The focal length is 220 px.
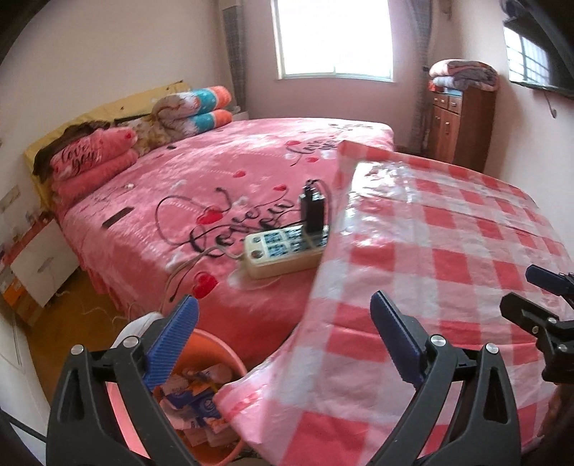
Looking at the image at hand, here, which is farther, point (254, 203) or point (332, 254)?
point (254, 203)

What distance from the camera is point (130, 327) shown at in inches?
11.83

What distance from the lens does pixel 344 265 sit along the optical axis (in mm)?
245

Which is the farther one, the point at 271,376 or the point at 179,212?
the point at 179,212

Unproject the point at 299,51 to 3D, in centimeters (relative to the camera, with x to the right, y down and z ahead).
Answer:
(20.1, -231.6, 206.9)

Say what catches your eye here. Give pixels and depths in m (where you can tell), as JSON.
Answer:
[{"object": "pink bed", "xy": [222, 186], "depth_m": 0.696}, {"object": "dark remote", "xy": [117, 218], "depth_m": 0.624}, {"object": "orange bin", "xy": [215, 350], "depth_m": 0.249}, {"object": "white nightstand", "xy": [36, 265]}, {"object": "wooden cabinet", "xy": [459, 122]}]

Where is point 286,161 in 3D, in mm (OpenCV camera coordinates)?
(11, -278, 805)

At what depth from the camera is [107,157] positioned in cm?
97.9

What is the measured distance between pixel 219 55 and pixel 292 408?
339.4 centimetres

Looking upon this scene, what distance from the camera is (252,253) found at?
14.79 inches

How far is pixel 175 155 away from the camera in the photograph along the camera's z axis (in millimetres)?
1132

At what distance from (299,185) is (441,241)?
44.3 centimetres

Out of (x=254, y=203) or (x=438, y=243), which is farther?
(x=254, y=203)

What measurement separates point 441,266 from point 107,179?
1.58 meters

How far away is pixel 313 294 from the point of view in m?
0.23

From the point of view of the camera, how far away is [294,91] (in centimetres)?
234.3

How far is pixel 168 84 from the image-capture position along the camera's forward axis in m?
1.73

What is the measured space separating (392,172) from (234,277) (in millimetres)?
386
